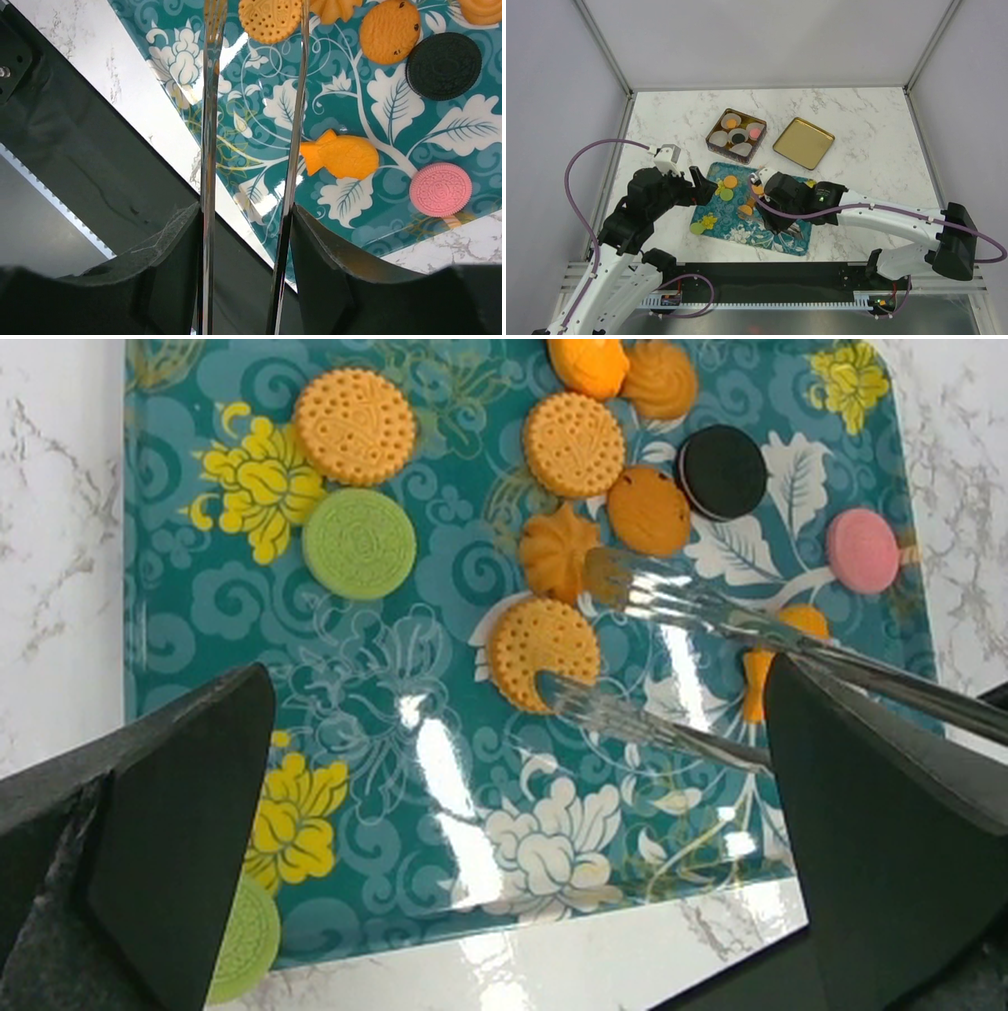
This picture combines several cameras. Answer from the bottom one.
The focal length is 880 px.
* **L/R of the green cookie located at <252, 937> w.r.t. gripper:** left
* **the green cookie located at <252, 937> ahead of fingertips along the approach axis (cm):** 1.2
